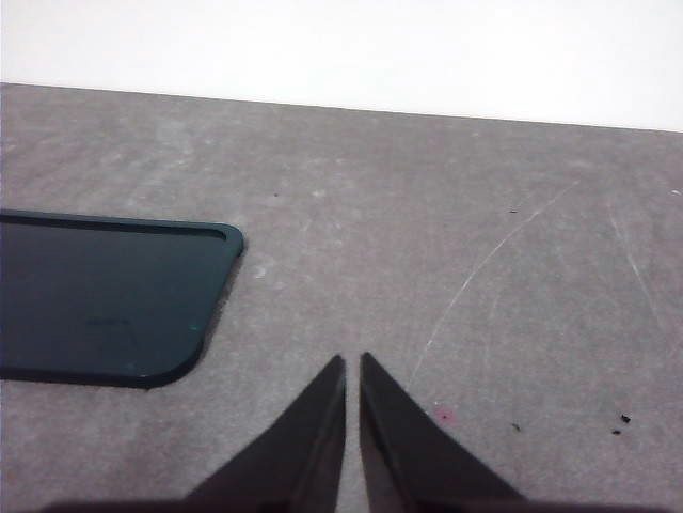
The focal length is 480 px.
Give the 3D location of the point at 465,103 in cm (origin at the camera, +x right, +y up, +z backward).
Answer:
(16.3, 21.5, -68.2)

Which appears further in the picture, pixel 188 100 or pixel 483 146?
pixel 188 100

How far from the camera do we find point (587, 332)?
0.320 metres

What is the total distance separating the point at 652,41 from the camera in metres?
0.629

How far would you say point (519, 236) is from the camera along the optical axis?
16.58 inches

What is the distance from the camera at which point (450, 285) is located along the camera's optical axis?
1.162ft

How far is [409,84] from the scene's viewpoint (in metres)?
0.671

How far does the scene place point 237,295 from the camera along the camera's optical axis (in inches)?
12.87

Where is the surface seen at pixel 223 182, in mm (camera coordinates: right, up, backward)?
(-123, 71, -470)

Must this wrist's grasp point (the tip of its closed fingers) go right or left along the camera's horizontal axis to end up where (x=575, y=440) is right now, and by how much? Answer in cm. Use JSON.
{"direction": "right", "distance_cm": 11.5}

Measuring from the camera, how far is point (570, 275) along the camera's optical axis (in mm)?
376

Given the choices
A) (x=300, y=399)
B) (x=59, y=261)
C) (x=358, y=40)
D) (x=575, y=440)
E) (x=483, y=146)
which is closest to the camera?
(x=300, y=399)

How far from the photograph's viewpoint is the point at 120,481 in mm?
213

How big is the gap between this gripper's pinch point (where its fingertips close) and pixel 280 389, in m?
0.152

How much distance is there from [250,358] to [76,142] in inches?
15.20

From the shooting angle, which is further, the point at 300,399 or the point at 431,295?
the point at 431,295

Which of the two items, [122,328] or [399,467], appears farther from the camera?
[122,328]

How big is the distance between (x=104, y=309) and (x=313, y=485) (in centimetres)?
26.7

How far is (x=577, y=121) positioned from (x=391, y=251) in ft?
1.519

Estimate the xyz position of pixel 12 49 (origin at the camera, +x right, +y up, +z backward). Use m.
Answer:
(-0.465, 0.283, -0.660)

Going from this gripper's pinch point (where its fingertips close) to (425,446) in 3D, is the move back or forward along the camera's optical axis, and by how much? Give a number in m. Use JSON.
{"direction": "back", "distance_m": 0.044}

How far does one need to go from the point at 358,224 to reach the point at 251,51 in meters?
0.370

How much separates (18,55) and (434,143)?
0.584 m

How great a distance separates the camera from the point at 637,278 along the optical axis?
0.379m

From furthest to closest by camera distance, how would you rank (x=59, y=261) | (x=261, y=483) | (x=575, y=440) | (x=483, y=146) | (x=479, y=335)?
1. (x=483, y=146)
2. (x=59, y=261)
3. (x=479, y=335)
4. (x=575, y=440)
5. (x=261, y=483)

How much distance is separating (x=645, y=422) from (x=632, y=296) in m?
0.124

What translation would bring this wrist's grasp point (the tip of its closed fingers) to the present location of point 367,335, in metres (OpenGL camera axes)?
(0.010, -0.021, -0.180)
